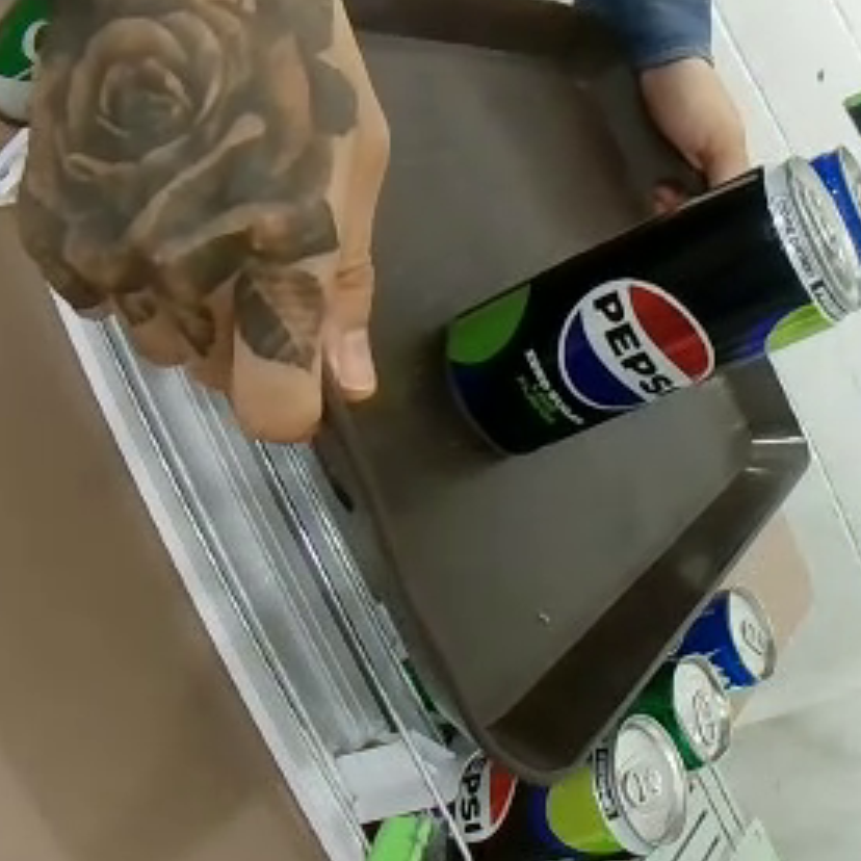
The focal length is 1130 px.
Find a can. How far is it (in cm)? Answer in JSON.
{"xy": [675, 297], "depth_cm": 37.2}
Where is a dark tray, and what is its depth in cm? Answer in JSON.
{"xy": [544, 578], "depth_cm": 43.2}
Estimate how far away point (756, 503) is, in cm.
59.7
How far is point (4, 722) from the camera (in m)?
0.364
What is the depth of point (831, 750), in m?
2.024
